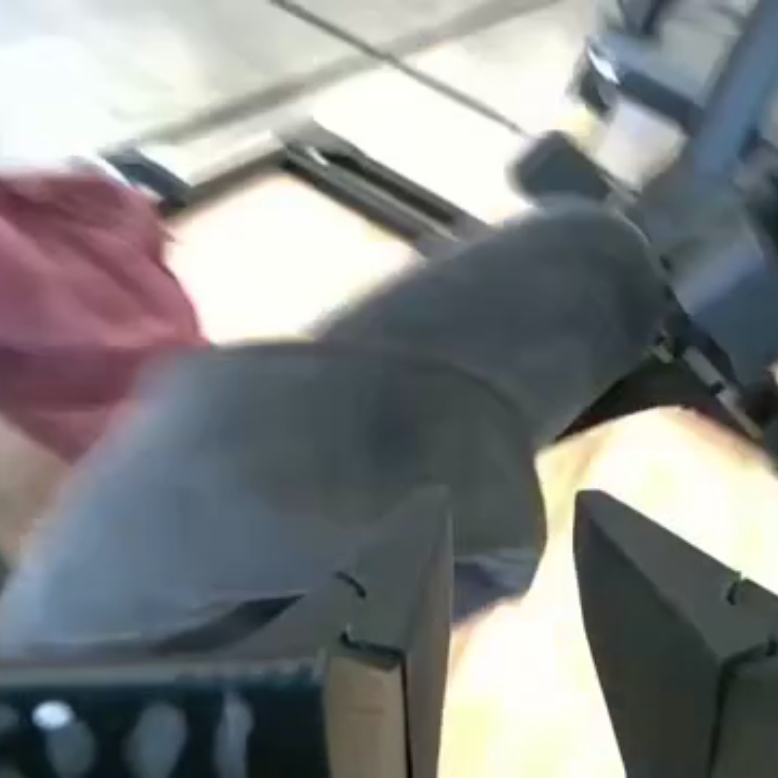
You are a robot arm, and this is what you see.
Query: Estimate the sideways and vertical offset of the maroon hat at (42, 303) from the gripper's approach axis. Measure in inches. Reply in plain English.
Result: To center the maroon hat at (42, 303) on the tool axis, the gripper moves 9.0 inches left and 0.9 inches down.
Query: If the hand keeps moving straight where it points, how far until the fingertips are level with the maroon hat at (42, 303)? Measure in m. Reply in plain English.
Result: The along-axis distance from the fingertips to the maroon hat at (42, 303) works out to 0.261 metres.
